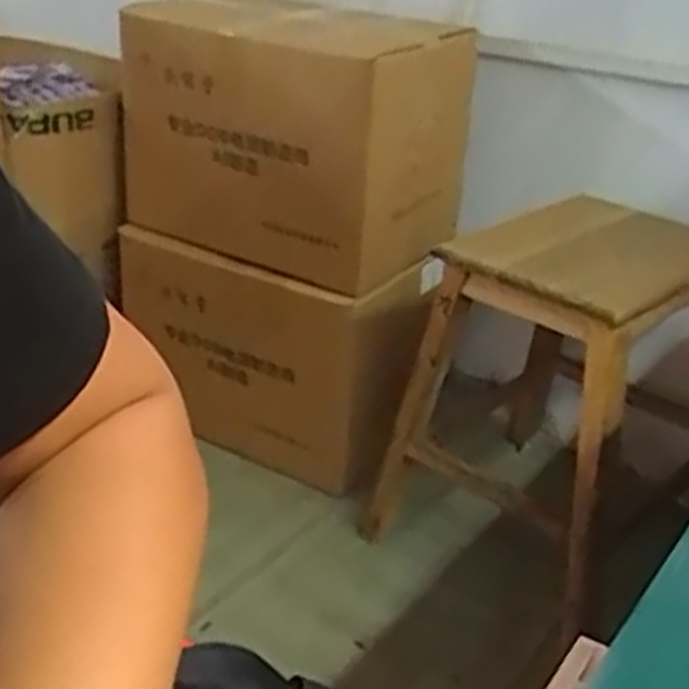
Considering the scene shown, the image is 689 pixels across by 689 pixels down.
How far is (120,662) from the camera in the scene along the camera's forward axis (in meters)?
0.291

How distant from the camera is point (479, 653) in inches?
49.87

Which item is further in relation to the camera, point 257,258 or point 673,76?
point 257,258

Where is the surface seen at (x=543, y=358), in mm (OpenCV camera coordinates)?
(349, 24, 1698)

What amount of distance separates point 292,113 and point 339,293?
269 millimetres

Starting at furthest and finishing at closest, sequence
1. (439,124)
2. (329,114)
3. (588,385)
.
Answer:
1. (439,124)
2. (329,114)
3. (588,385)

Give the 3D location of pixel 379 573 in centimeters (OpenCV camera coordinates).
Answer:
(4.9, 32.8, 139.3)

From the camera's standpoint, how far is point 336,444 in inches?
59.97

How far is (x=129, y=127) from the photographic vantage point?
1529 millimetres

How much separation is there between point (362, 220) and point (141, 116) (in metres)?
0.416

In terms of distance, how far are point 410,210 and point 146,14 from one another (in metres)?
0.486

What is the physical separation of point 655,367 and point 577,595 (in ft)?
1.371

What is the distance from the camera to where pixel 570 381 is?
166.4 cm

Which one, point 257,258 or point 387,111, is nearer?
point 387,111

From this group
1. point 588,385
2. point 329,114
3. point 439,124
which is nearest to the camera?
point 588,385

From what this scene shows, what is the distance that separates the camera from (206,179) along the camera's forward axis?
57.90 inches

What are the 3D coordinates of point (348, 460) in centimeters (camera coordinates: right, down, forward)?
(0.6, 18.2, 151.4)

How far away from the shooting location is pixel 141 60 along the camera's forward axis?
1.457 metres

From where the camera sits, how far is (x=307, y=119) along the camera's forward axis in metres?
1.313

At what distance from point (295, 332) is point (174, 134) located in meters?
0.358

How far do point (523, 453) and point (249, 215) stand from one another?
2.203 feet

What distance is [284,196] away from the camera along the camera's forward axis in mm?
1398
